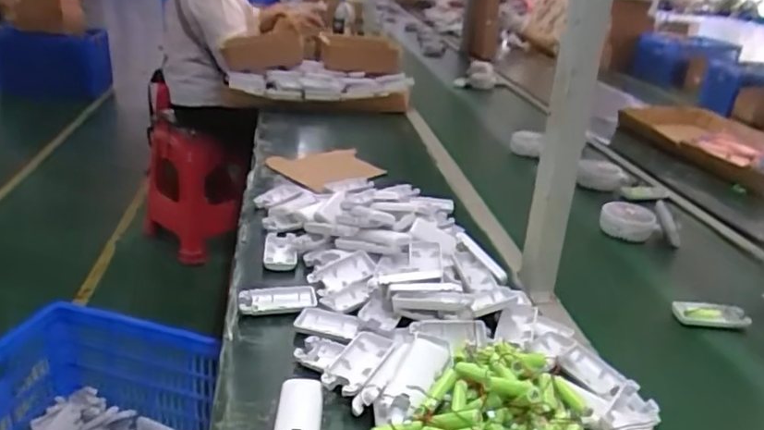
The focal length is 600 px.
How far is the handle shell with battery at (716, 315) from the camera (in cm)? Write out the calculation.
Edges: (672, 313), (751, 319)
Physical size ≈ 10.6 cm
Apparent size = √((751 − 672)² + (319 − 313)²) = 79 px
Depth = focal length × physical size ÷ apparent size = 600 × 10.6 ÷ 79 = 80.5 cm
